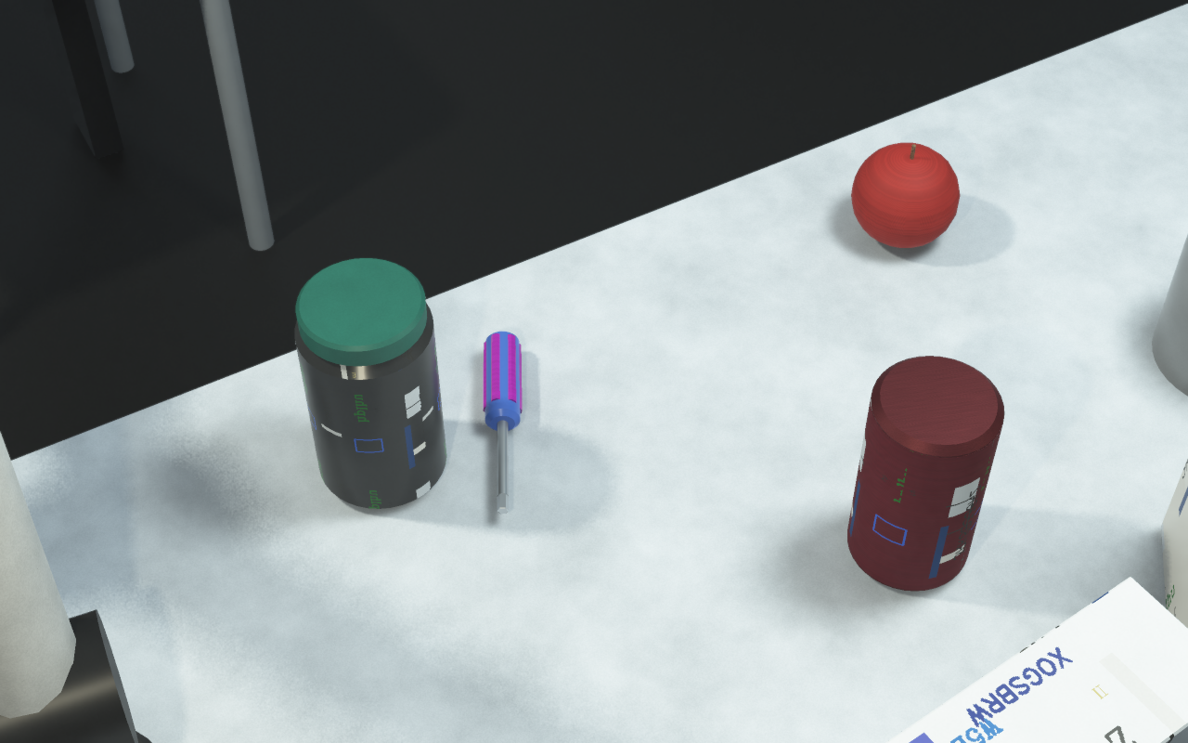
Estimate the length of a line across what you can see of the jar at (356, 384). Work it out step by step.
Real span ≈ 6.9 cm
Endpoints: (305, 390), (438, 376)
Span in pixels = √((438 − 305)² + (390 − 376)²) = 134 px
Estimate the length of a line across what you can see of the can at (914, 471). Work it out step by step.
Real span ≈ 6.4 cm
Endpoints: (859, 460), (986, 486)
Span in pixels = √((986 − 859)² + (486 − 460)²) = 130 px
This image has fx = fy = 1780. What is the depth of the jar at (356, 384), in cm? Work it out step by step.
Distance = focal length × real span / span in pixels = 1780 × 6.9 / 134 = 91.7 cm
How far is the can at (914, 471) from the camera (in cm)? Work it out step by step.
Distance = focal length × real span / span in pixels = 1780 × 6.4 / 130 = 87.6 cm
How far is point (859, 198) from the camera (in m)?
1.101
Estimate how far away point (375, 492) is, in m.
0.972
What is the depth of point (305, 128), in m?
2.140
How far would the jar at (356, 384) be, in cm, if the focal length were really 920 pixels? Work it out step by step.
Distance = focal length × real span / span in pixels = 920 × 6.9 / 134 = 47.4 cm
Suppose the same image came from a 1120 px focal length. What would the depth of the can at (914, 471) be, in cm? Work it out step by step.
Distance = focal length × real span / span in pixels = 1120 × 6.4 / 130 = 55.1 cm
